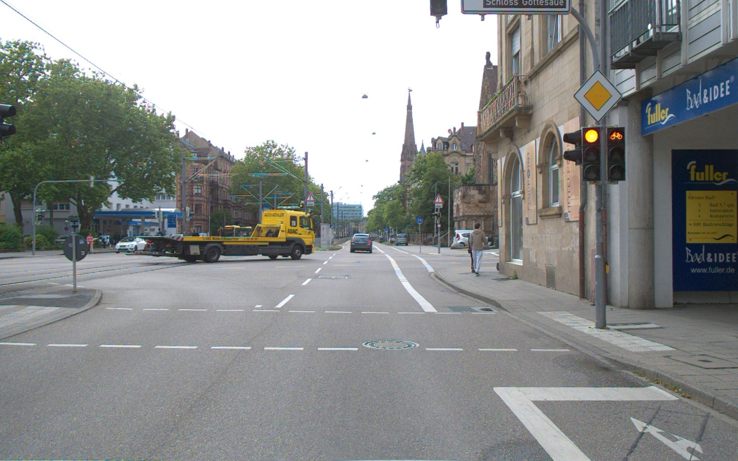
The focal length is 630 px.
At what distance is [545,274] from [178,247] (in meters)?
19.0

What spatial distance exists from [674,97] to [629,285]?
11.6 ft

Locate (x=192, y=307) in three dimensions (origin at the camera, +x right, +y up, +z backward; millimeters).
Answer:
(-3485, -1448, -12438)

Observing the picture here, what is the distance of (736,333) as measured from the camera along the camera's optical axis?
354 inches

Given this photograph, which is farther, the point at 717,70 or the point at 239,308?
the point at 239,308

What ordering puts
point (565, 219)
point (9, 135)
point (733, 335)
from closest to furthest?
1. point (733, 335)
2. point (9, 135)
3. point (565, 219)

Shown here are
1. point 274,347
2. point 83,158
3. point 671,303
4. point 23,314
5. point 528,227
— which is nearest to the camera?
point 274,347

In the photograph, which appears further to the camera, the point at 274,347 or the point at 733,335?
the point at 733,335

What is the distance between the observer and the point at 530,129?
704 inches

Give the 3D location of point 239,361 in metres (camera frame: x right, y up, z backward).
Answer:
(-1.50, -1.45, -7.34)

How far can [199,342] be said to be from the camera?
27.4ft

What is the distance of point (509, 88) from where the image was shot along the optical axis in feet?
60.5

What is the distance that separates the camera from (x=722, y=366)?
666cm

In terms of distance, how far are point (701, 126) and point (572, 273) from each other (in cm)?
409

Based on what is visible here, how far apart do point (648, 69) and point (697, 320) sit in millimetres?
4260

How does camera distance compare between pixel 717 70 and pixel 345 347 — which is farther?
pixel 717 70

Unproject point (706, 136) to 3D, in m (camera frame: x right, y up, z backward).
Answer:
(6.62, 1.76, -12.28)

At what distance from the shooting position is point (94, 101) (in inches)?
2584

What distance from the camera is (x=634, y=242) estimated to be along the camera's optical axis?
12.1m

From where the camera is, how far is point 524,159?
1834cm

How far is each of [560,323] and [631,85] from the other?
15.3ft

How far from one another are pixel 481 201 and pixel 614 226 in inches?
2372

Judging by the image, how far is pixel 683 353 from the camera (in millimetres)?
7691
